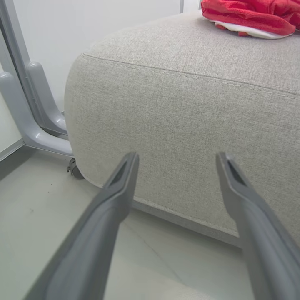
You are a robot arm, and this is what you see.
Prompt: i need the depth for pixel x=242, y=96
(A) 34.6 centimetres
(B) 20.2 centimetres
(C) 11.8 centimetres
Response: B

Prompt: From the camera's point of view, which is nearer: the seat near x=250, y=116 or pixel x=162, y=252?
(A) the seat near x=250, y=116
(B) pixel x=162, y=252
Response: A

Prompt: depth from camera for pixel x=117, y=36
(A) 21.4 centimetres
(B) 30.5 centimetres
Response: B

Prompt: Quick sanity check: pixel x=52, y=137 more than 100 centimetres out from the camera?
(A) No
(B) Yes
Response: A

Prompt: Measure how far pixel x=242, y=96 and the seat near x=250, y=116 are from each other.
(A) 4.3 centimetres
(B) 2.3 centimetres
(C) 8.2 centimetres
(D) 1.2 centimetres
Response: B

